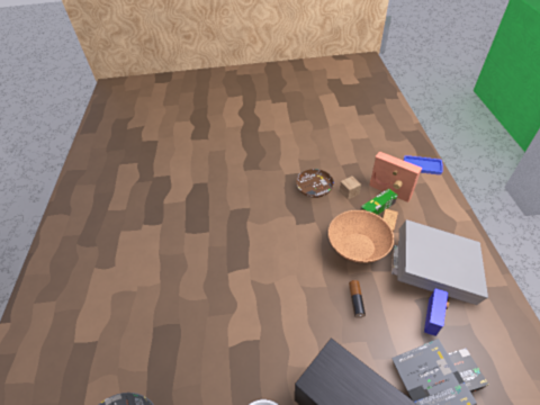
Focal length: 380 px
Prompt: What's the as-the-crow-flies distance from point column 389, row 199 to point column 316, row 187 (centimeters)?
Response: 18 cm

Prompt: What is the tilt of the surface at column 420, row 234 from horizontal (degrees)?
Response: 13 degrees

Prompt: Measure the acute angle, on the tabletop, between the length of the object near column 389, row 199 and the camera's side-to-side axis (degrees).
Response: 36 degrees

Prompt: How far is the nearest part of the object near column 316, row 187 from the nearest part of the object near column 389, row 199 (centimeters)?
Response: 9 cm

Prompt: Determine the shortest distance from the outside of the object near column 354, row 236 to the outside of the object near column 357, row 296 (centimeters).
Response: 4 cm

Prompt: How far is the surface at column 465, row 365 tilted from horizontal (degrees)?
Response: 0 degrees

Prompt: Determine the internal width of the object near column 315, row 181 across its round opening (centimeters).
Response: 9 cm

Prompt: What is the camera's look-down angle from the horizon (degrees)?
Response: 48 degrees

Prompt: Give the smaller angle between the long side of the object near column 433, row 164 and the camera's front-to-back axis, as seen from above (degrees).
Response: 74 degrees

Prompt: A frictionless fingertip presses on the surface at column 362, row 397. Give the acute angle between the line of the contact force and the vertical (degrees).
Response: 0 degrees

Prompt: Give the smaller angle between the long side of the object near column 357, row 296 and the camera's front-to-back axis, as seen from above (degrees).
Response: 2 degrees

